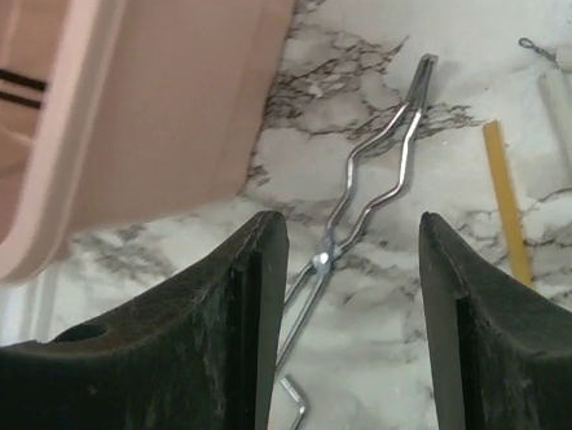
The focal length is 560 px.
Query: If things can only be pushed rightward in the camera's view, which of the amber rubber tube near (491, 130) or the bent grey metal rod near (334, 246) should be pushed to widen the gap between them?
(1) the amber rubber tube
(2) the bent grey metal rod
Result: 1
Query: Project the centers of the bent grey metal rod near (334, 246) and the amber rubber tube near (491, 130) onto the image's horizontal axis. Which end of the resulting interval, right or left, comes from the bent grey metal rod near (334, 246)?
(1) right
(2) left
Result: 2
